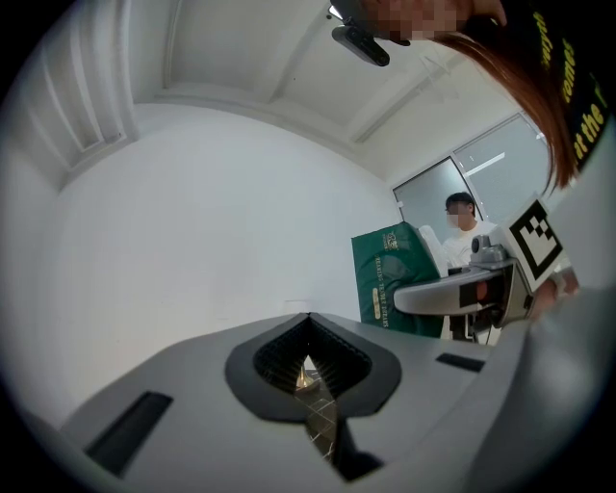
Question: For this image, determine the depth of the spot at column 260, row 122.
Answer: ~97.8 centimeters

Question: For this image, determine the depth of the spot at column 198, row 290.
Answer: ~54.6 centimeters

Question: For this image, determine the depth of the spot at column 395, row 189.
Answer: ~176.4 centimeters

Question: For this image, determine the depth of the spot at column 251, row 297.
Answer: ~65.7 centimeters

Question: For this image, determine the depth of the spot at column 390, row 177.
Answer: ~181.1 centimeters

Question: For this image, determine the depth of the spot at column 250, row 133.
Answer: ~90.1 centimeters

